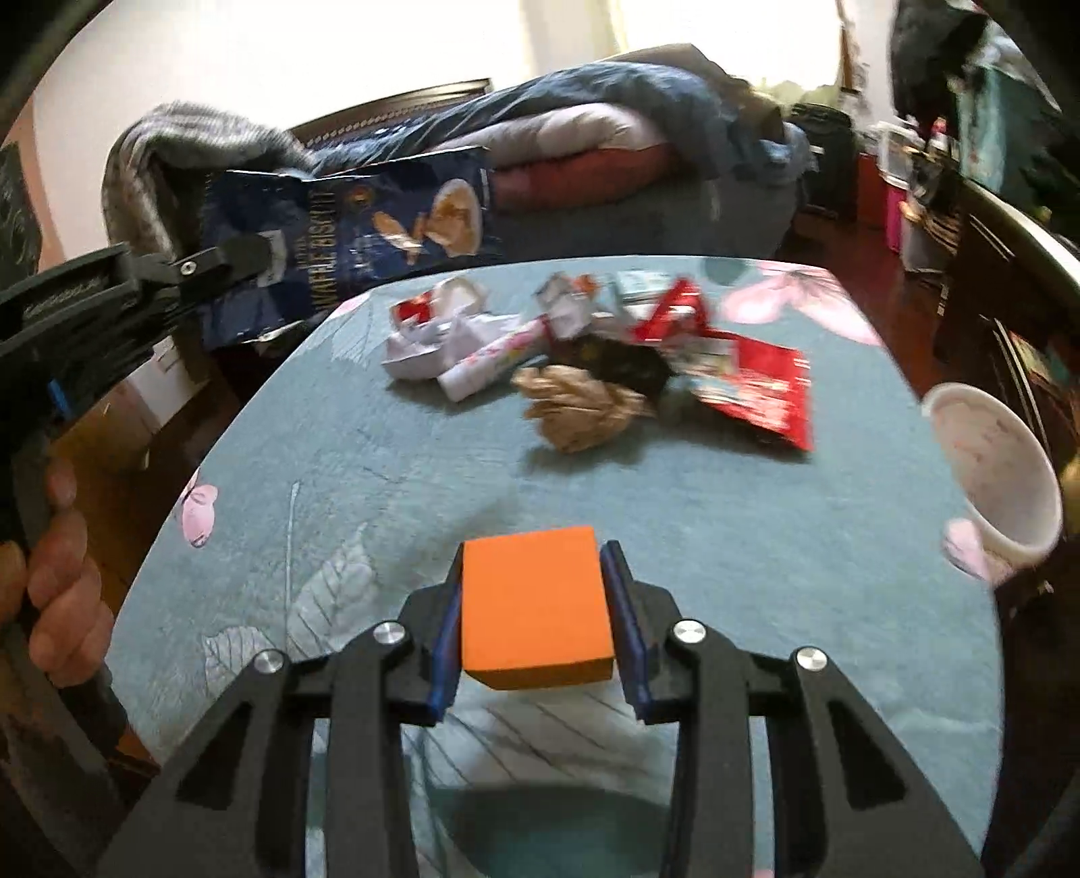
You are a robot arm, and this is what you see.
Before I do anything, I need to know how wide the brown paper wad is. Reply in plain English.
Just about 6 centimetres.
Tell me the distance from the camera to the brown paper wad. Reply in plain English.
Approximately 20 centimetres.
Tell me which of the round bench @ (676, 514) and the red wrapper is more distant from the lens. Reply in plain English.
Probably the red wrapper.
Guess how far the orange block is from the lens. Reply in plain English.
The orange block sits about 9 centimetres away.
